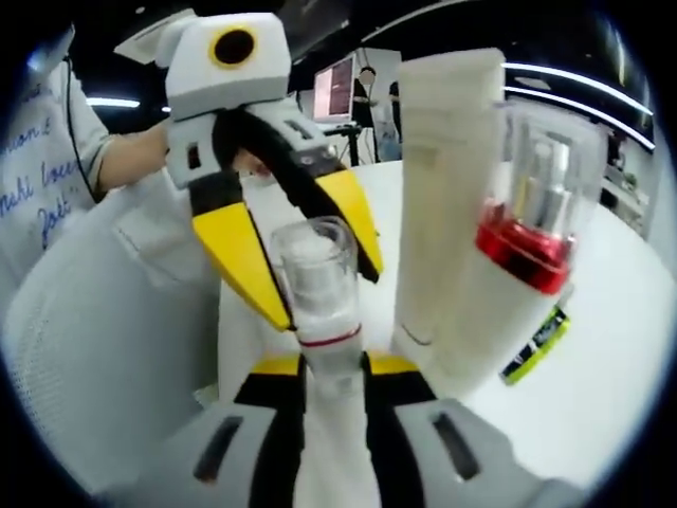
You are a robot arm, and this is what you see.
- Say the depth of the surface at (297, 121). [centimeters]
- 11.4 cm
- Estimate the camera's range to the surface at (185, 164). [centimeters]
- 8.0 cm
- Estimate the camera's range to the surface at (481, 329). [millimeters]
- 67 mm
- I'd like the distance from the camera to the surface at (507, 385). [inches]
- 4.3 in
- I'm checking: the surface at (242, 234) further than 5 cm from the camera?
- yes
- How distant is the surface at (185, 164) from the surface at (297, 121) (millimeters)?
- 69 mm
